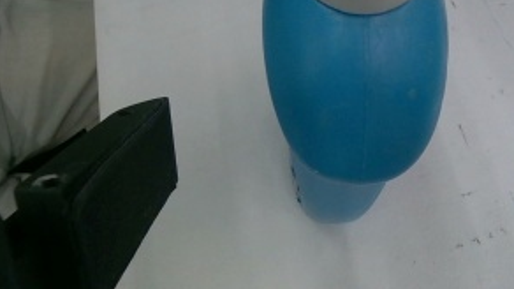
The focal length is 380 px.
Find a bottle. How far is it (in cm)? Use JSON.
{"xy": [356, 29], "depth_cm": 9.0}
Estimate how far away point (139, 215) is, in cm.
7.8
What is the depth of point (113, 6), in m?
0.30
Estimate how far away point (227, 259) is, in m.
0.23
